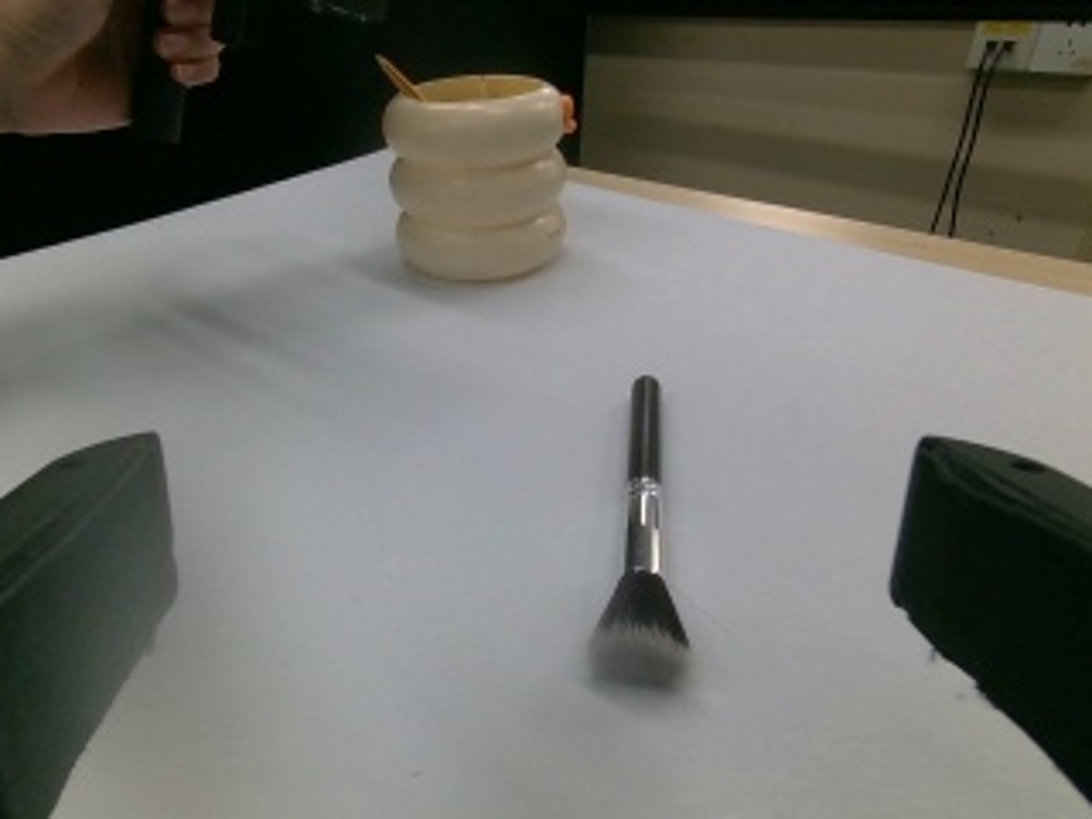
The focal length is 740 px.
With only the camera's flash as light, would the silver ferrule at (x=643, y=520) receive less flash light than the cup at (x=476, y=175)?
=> no
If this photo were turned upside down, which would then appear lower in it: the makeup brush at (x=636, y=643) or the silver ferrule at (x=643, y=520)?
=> the silver ferrule
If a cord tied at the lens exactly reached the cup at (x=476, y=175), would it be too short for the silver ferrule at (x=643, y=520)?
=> no
